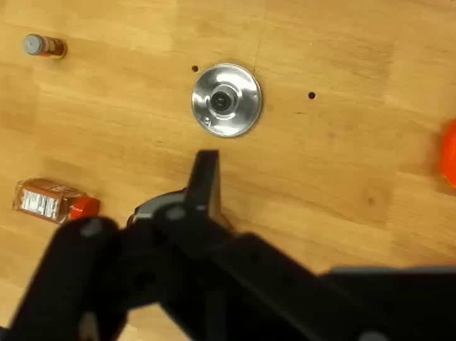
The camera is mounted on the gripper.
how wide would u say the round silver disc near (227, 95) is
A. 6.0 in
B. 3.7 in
B. 3.7 in

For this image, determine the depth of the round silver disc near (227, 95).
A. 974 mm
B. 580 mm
B. 580 mm

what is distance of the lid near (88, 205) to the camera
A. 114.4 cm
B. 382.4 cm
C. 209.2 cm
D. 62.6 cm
D. 62.6 cm

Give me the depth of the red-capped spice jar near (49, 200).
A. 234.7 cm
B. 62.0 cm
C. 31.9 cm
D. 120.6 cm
B. 62.0 cm

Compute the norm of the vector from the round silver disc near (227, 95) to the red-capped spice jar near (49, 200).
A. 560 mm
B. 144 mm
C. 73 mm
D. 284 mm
D. 284 mm

